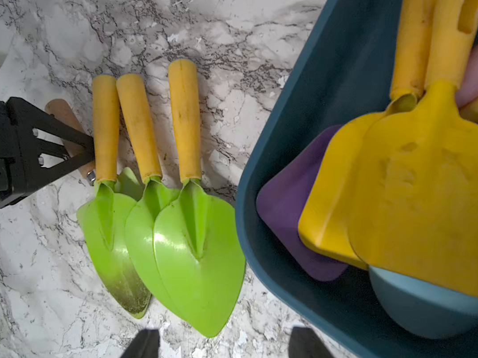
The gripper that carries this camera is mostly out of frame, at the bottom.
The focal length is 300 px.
What's the forward offset of the wooden handle near (183,68) from the fingertips along the tool axis, in inches?

Roughly 7.8 inches.

Should you shift left or right to be lined up with the wooden handle near (183,68)?

Left.

For the gripper to line up with the wooden handle near (183,68), what vertical move in the gripper's frame is needed, in inches?

Up by 2.1 inches.

In this image, is the purple blade near (283,194) less than 2 inches from the tips of the fingers?

No.

